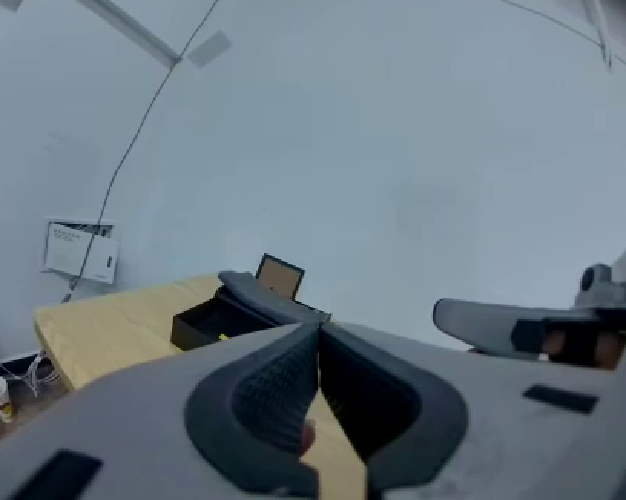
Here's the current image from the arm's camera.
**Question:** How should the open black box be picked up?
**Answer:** Grip it by a side wall and keep it level so nothing inside spills out.

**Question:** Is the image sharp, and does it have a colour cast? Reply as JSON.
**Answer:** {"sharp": false, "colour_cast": "bluish"}

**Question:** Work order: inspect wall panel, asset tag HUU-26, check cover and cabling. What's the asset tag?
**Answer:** HUU-26

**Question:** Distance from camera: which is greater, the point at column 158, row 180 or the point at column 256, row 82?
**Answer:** The point at column 158, row 180 is further.

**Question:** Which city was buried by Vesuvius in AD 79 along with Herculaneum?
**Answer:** Pompeii was buried by the eruption of Vesuvius in AD 79.

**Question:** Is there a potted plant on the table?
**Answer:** No, there isn't one.

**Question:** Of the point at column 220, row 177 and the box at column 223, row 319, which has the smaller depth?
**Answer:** I'd say the box at column 223, row 319.

